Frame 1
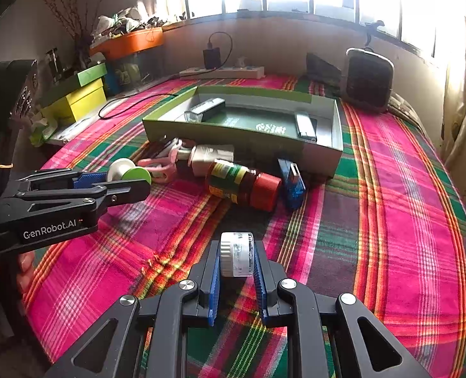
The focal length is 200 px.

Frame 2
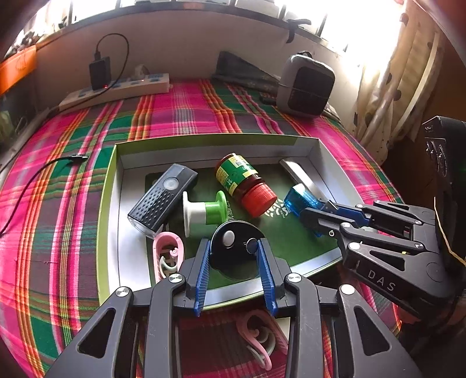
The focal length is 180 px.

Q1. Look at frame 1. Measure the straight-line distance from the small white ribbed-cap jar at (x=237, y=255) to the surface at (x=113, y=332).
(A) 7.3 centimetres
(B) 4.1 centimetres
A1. A

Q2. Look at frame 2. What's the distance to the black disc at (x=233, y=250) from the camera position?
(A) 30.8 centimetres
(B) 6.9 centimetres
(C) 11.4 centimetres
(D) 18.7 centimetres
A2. C

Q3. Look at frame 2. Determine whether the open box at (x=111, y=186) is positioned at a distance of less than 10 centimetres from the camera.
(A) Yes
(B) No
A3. B

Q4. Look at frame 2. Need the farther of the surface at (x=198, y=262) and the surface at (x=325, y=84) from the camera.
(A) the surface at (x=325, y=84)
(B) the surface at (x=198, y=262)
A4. A

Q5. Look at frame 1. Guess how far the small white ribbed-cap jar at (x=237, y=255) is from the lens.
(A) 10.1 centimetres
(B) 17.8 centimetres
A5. A

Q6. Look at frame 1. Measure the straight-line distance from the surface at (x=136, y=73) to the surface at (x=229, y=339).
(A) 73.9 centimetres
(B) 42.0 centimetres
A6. A

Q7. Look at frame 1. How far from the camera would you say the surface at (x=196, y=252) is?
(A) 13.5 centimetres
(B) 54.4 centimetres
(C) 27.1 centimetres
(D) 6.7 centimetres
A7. A

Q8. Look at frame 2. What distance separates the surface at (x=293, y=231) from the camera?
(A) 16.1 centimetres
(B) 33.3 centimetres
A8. A

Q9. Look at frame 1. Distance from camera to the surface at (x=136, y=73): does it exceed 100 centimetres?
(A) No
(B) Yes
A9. A

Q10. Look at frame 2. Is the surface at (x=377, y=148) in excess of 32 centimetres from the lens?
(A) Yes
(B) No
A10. A

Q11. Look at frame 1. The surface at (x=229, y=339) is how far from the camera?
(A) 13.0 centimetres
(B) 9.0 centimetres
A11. B

